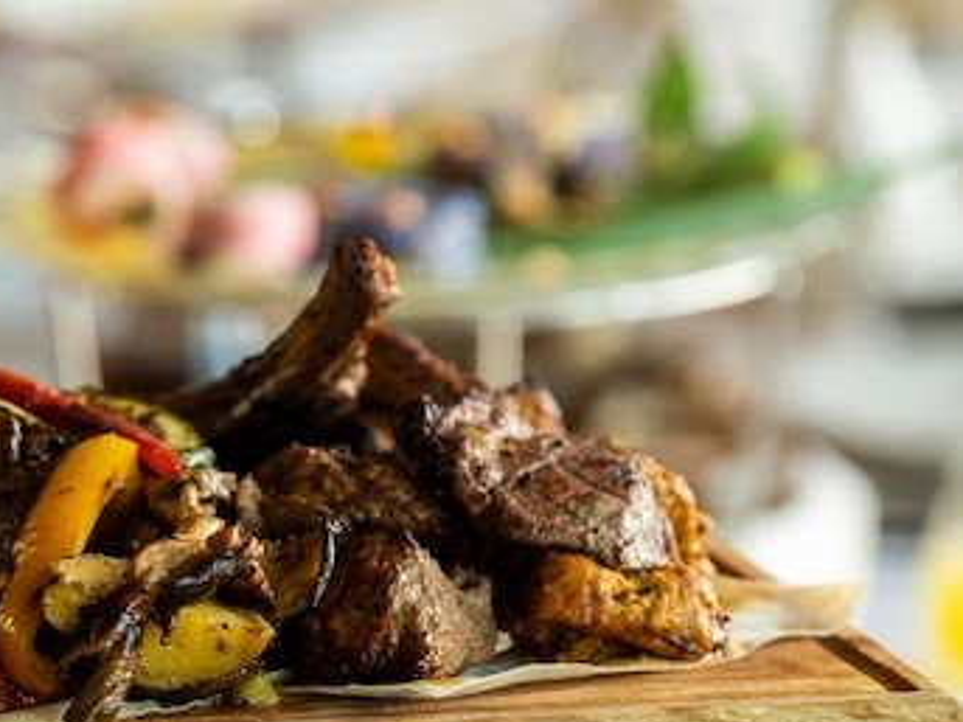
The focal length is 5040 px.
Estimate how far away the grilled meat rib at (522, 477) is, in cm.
144.7
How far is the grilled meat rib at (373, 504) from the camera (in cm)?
145.3
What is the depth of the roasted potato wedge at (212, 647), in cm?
139.1
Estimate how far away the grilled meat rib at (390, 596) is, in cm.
141.0
